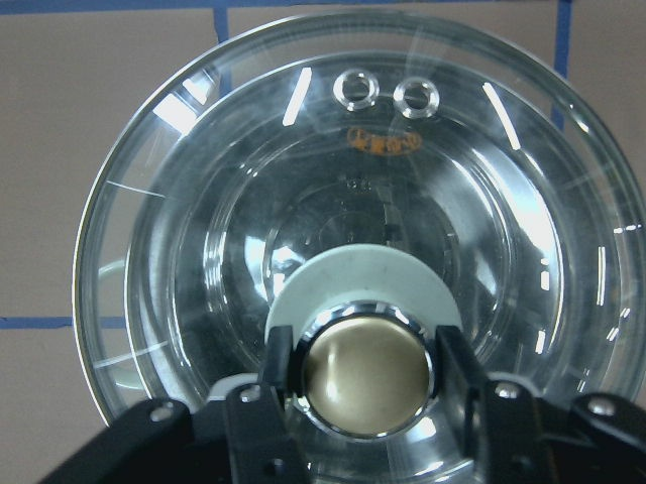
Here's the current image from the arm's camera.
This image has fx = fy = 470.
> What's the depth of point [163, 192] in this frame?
21 centimeters from the camera.
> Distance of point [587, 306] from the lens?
Maybe 22 centimeters.
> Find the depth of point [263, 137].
Close to 22 centimeters.
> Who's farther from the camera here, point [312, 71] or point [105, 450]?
Looks like point [312, 71].
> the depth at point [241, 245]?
Approximately 23 centimeters.
